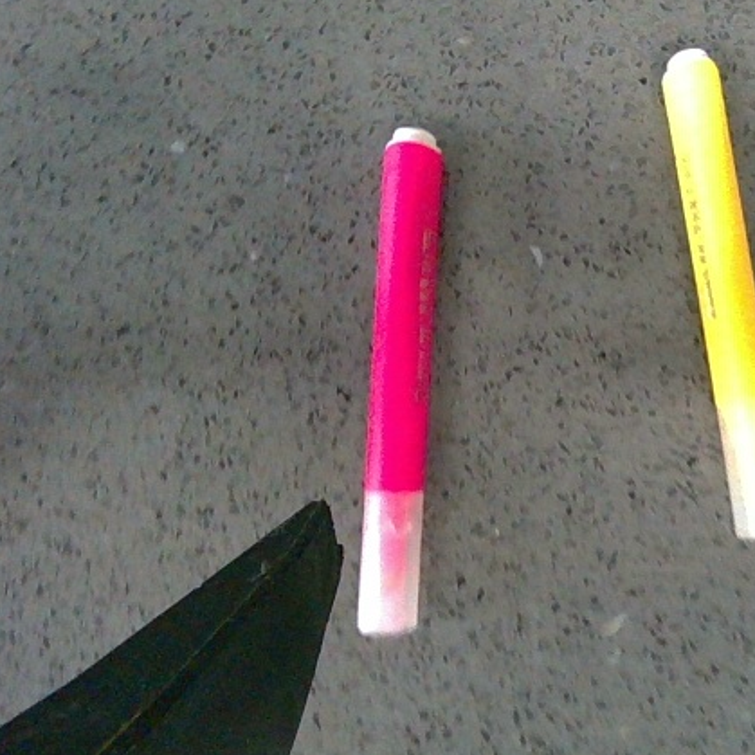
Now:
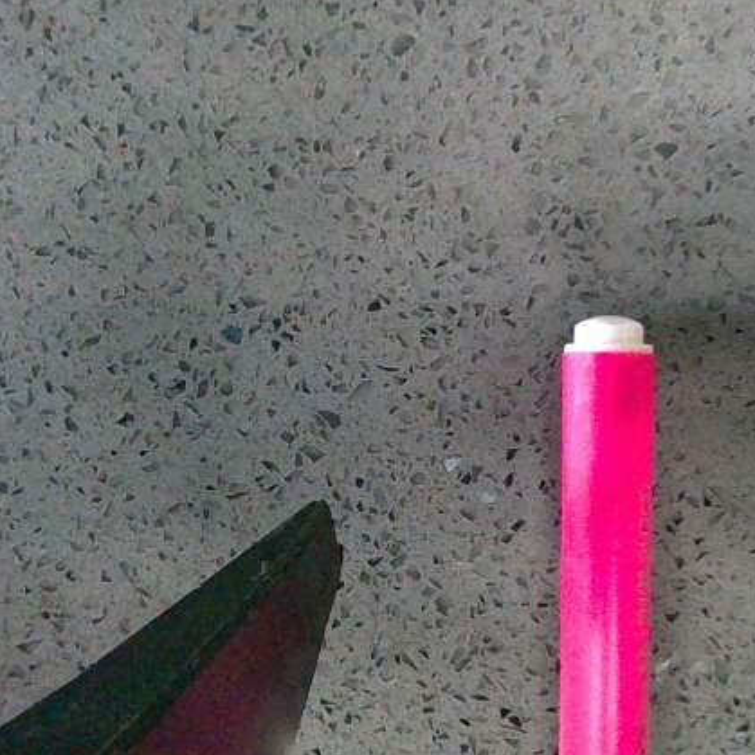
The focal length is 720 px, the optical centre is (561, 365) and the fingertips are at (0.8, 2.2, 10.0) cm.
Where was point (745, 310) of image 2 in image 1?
[504, 138]
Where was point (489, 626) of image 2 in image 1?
[332, 334]
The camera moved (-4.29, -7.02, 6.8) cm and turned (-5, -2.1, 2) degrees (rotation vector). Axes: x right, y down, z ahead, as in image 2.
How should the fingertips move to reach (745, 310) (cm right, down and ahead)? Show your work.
Match in image 1: (504, 138)
Lens distortion: small
Without the rotation = (504, 138) rotated by (5, 2.1, -2) degrees = (520, 69)
Shift in y = 69 − 310 = -241 px
Pixels from centre = 69 − 365 = -296 px
Depth = (focal length × move down − pixels from centre × move ahead) ÷ shift = (720 × (-7.02) − (-296) × 6.8) ÷ (-241) = (-5054.4 − (-2012.8)) ÷ (-241) = -3041.6 ÷ (-241) = 12.6 cm
Right of the camera = (x − centre x) × depth ÷ focal length = (745 − 561) × 12.6 ÷ 720 = 3.2 cm
Down from the camera = (y − centre y) × depth ÷ focal length = (310 − 365) × 12.6 ÷ 720 = -1.0 cm
From the fingertips = (right, down, depth) − fingertips = (3.2, -1.0, 12.6) − (0.8, 2.2, 10.0) = (2.4, -3.2, 2.6) cm
Would closing now pinch that exact spot? no
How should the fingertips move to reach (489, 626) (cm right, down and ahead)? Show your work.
Match in image 1: (332, 334)
Lens distortion: small
Without the rotation = (332, 334) rotated by (5, 2.1, -2) degrees = (357, 279)
Shift in y = 279 − 626 = -347 px
Pixels from centre = 279 − 365 = -86 px
Depth = (focal length × move down − pixels from centre × move ahead) ÷ shift = (720 × (-7.02) − (-86) × 6.8) ÷ (-347) = (-5054.4 − (-584.8)) ÷ (-347) = -4469.6 ÷ (-347) = 12.9 cm
Right of the camera = (x − centre x) × depth ÷ focal length = (489 − 561) × 12.9 ÷ 720 = -1.3 cm
Down from the camera = (y − centre y) × depth ÷ focal length = (626 − 365) × 12.9 ÷ 720 = 4.7 cm
From the fingertips = (right, down, depth) − fingertips = (-1.3, 4.7, 12.9) − (0.8, 2.2, 10.0) = (-2.1, 2.5, 2.9) cm
Would closing now pinch that exact spot? no
